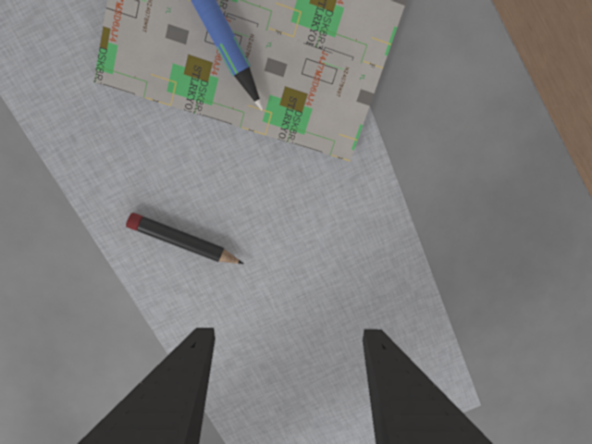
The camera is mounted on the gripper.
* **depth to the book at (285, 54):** 0.289 meters
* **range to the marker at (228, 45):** 0.271 meters
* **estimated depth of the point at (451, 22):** 0.300 meters
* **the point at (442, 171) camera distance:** 0.333 meters
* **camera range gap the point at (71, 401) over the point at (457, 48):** 0.069 meters
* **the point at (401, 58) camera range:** 0.306 meters
